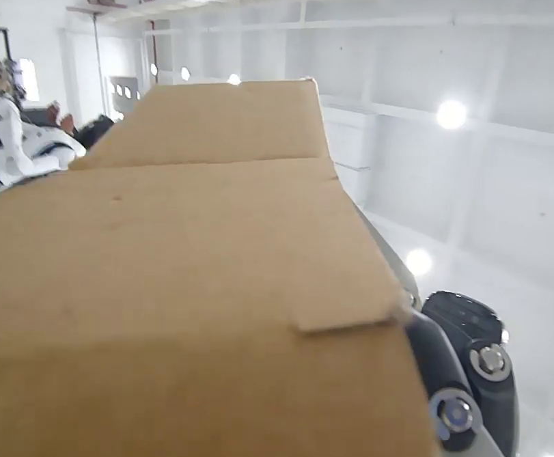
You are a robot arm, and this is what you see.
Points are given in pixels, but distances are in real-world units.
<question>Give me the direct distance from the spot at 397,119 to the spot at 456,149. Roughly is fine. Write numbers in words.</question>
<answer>One hundred two centimetres.</answer>
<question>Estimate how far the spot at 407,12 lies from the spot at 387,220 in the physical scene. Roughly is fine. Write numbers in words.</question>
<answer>Three hundred nineteen centimetres.</answer>
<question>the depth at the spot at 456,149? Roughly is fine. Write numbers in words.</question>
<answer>Four hundred sixteen centimetres.</answer>
